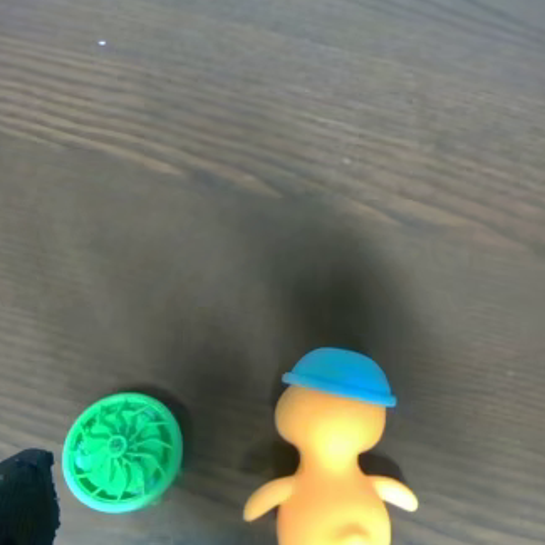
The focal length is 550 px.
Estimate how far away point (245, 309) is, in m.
0.305
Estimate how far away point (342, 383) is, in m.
0.243
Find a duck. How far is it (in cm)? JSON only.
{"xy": [332, 520], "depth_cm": 22.0}
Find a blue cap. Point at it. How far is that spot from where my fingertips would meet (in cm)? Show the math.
Where the fingertips would meet: pixel (303, 481), depth ~ 9.5 cm
Blue cap: pixel (336, 371), depth ~ 24.8 cm
Ahead = object depth - fingertip depth = 24.8 - 9.5 = 15.3 cm
Right of the fingertips ~ 1.3 cm
Down from the fingertips ~ 0.4 cm
Total distance = sqrt(ahead**2 + right**2 + down**2) = sqrt(15.3**2 + 1.3**2 + 0.4**2) = 15.4 cm
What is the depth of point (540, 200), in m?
0.363
